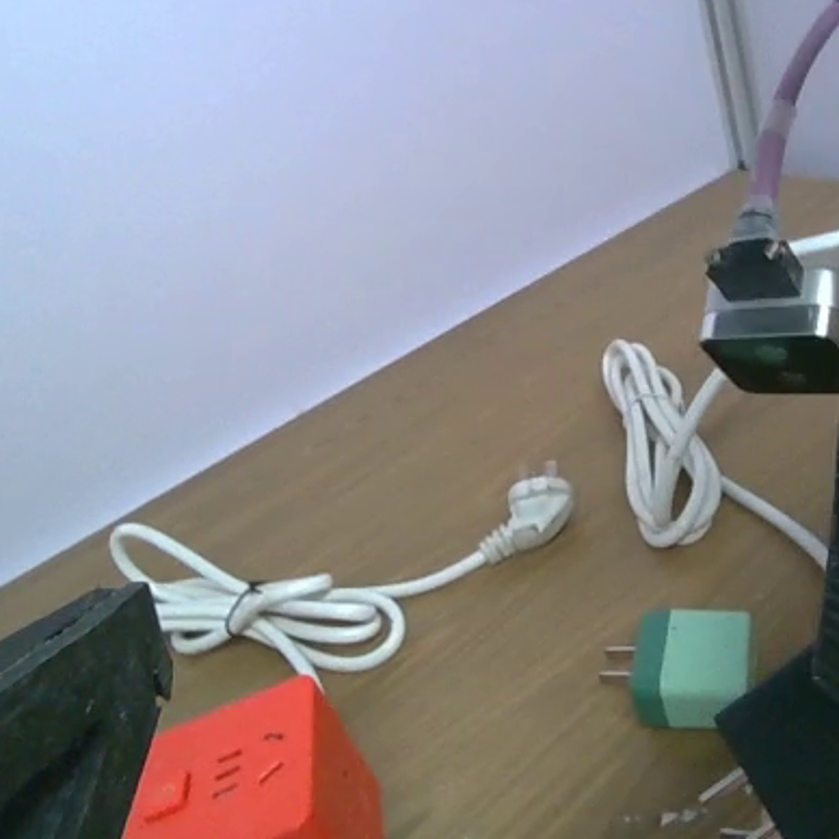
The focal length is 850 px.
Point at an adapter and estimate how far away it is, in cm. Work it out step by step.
Pixel: (693, 658)
Edge pixels: (678, 610), (678, 727)
Size in the image = 727 - 610 = 117 px
Physical size ≈ 4.3 cm
Distance from the camera = focal length · physical size / size in the image = 850 · 4.3 / 117 = 31.2 cm
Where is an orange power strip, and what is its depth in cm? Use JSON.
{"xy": [267, 768], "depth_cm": 25.3}
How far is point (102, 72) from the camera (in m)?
0.547
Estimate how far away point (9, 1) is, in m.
0.508
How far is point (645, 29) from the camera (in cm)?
80.0
